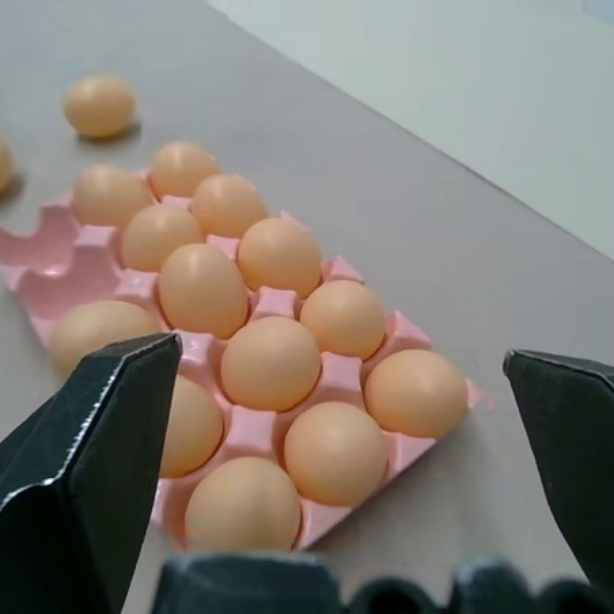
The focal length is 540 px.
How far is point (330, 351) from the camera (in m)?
0.23
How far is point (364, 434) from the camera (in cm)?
19.7
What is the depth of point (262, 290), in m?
0.25
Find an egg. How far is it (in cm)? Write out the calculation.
Location: (243, 508)
Opposite edges: (188, 504), (299, 504)
Span in the image = 299 − 188 = 111 px
Real span ≈ 3.9 cm
Distance = focal length × real span / span in the image = 540 × 3.9 / 111 = 19.0 cm
